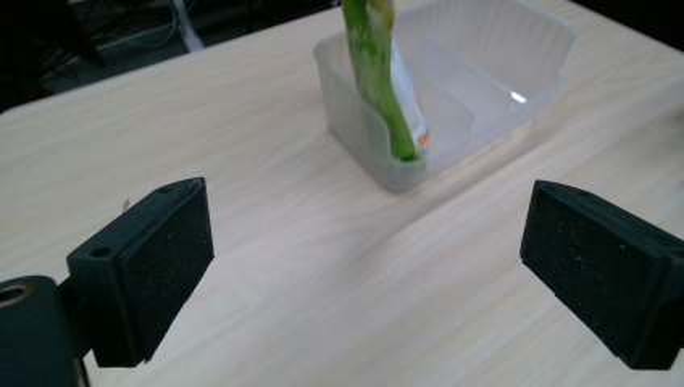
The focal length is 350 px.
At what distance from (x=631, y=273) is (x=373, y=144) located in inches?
9.66

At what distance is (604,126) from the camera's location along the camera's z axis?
38.4 centimetres

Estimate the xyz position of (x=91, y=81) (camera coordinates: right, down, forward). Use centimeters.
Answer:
(-108.7, -48.7, 150.3)

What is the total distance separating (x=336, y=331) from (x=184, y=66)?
395 mm

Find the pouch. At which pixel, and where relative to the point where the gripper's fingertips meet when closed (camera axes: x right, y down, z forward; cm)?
[379,73], offset (1.5, -8.1, 11.9)

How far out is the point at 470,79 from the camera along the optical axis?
361 mm

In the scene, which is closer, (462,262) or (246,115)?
(462,262)

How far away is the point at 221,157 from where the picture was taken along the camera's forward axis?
14.36 inches

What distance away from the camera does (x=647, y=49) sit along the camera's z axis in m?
0.469

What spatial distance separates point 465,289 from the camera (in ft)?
0.910

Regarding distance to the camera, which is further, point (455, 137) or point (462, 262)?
point (455, 137)

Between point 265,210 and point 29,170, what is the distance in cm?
25.6

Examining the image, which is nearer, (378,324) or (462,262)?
(378,324)

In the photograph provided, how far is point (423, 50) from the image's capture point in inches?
15.65

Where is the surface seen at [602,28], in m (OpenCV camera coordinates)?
(0.376, -0.239, 0.502)

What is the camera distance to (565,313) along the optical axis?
265 millimetres

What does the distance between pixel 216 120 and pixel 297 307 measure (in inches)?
9.46

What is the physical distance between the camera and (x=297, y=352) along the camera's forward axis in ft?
0.828
